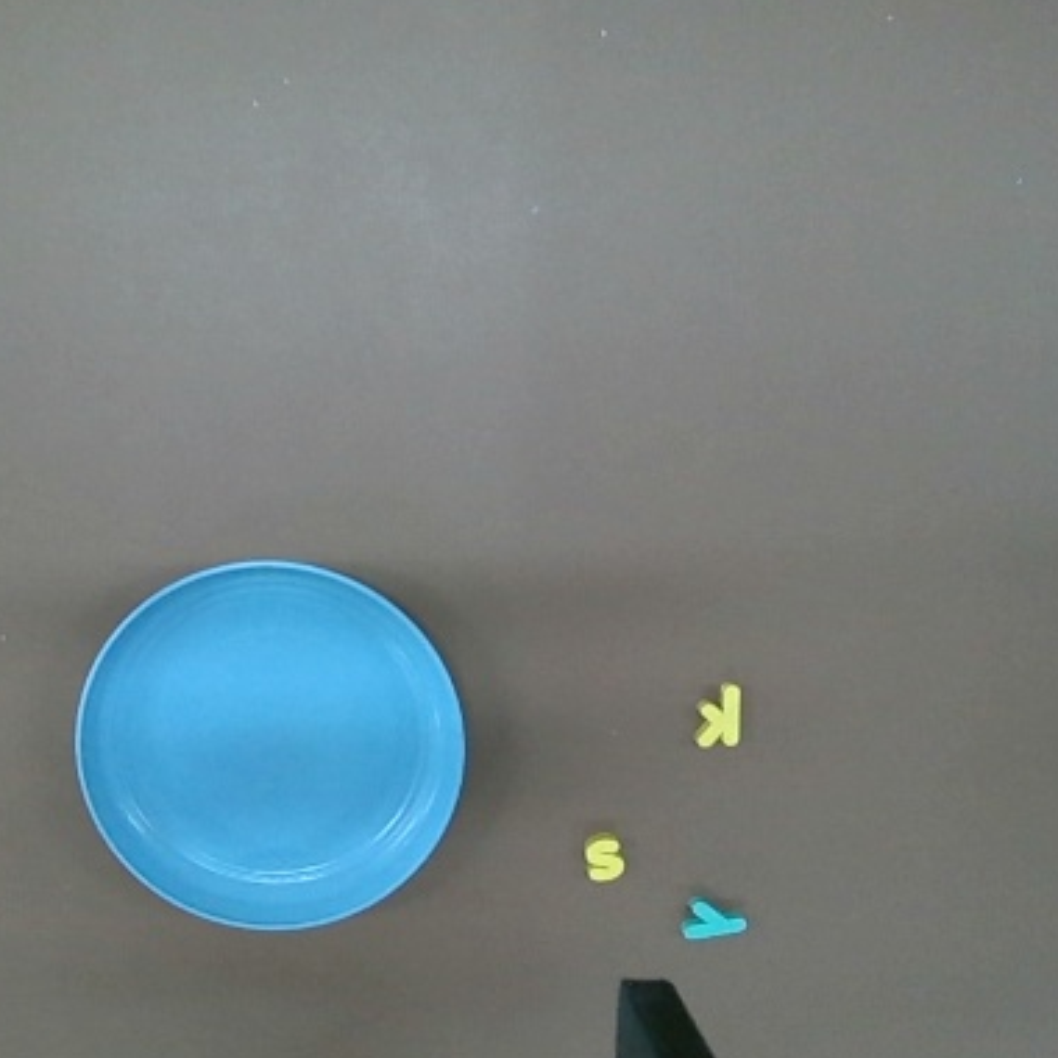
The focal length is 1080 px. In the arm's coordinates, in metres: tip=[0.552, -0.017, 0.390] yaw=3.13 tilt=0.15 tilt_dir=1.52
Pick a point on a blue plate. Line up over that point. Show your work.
Blue plate: pixel (271, 744)
Where the gripper would land: (354, 535)
Gap right in the image ≈ -0.046 m
Gap up in the image ≈ -0.109 m
Image right, in the arm's axes = (cos(yaw), sin(yaw)) = (cos(3.13), sin(3.13)) = (-1.000, 0.012)
Image up, in the arm's axes = (-sin(yaw), cos(yaw)) = (-0.012, -1.000)
Move = gap right × image right + gap up × image up = -0.046 × (-1.000, 0.012) + (-0.109) × (-0.012, -1.000) = (0.047, 0.108) m
Goal = tip + move = (0.552, -0.017) + (0.047, 0.108) = (0.599, 0.091) m
Length of the move = √(0.047² + 0.108²) = 0.118 m
Lined up before the move (within 0.02 m)? 0.118 ≥ 0.02, so no
